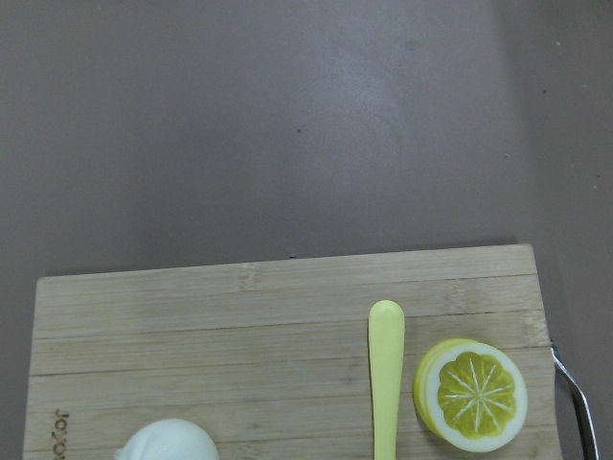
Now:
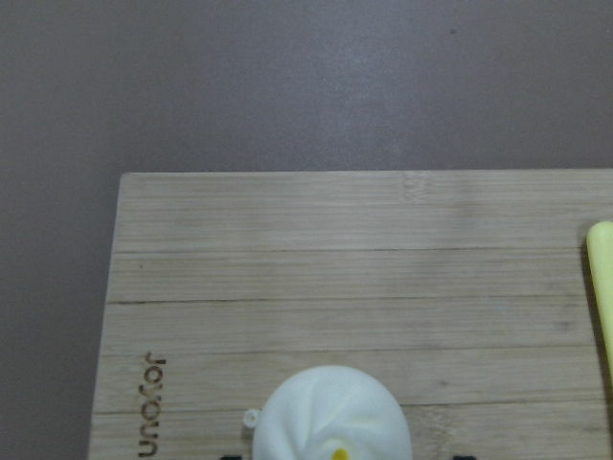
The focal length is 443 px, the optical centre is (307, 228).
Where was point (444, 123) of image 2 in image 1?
[284, 214]
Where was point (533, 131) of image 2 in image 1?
[354, 217]
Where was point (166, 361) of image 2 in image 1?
[69, 415]
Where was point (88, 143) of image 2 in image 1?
[19, 250]
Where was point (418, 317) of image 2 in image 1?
[241, 378]
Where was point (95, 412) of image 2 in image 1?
[24, 450]
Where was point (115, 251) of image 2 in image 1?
[34, 338]
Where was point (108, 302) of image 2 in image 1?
[31, 375]
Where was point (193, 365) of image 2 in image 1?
[87, 418]
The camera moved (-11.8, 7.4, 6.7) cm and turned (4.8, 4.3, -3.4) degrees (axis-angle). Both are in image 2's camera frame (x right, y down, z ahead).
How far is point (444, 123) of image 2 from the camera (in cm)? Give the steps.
Match in image 1: (284, 214)
Lens distortion: small
With the camera's turn undone = (284, 214) rotated by (-4.8, -4.3, 3.4) degrees = (250, 249)
Parallax in x = 250 − 444 = -194 px
Pixels from centre = 250 − 307 = -57 px
Depth = (focal length × move right − pixels from centre × move ahead) / parallax = (443 × (-11.8) − (-57) × 6.7) / (-194) = (-5227.4 − (-381.9)) / (-194) = -4845.5 / (-194) = 25.0 cm
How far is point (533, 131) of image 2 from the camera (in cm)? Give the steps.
Match in image 1: (354, 217)
Lens distortion: small
With the camera's turn undone = (354, 217) rotated by (-4.8, -4.3, 3.4) degrees = (320, 256)
Parallax in x = 320 − 533 = -213 px
Pixels from centre = 320 − 307 = 13 px
Depth = (focal length × move right − pixels from centre × move ahead) / parallax = (443 × (-11.8) − 13 × 6.7) / (-213) = (-5227.4 − 87.1) / (-213) = -5314.5 / (-213) = 25.0 cm
